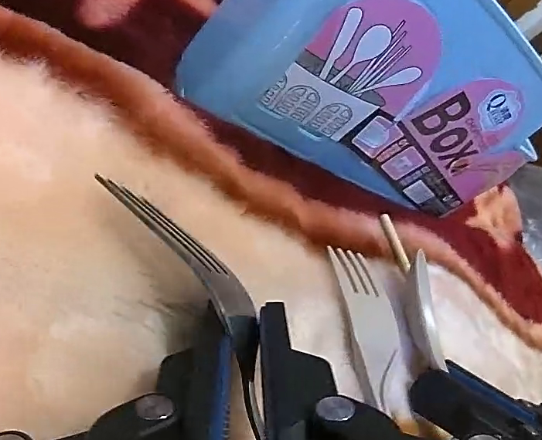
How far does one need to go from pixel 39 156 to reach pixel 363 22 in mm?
114

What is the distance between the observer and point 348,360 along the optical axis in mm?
158

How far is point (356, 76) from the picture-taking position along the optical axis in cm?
17.3

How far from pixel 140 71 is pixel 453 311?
0.605ft

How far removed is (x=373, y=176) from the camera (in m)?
0.224

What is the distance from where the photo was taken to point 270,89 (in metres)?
0.177

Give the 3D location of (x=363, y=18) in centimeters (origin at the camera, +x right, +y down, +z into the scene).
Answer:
(3.2, -6.9, 15.3)

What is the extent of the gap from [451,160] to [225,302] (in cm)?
16.0

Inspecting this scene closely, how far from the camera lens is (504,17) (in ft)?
0.499

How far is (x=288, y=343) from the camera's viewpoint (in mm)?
104

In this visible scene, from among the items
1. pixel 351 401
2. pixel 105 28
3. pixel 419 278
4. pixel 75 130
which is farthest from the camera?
pixel 419 278

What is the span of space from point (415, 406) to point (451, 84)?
0.419ft

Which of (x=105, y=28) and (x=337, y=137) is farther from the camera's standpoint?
(x=337, y=137)

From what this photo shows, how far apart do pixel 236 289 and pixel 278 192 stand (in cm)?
6.4

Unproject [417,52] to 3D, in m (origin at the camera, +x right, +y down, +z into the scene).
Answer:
(0.055, -0.061, 0.164)

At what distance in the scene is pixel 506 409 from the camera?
0.149 meters

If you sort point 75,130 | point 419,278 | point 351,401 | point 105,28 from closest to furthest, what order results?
point 351,401
point 75,130
point 105,28
point 419,278

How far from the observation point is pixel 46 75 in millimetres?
126

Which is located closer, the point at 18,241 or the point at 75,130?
the point at 18,241

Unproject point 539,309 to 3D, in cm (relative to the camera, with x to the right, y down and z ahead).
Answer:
(21.3, 7.3, 33.3)

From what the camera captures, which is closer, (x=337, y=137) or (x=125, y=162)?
(x=125, y=162)

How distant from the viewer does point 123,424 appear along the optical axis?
0.075 meters

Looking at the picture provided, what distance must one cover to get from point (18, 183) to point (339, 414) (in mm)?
91
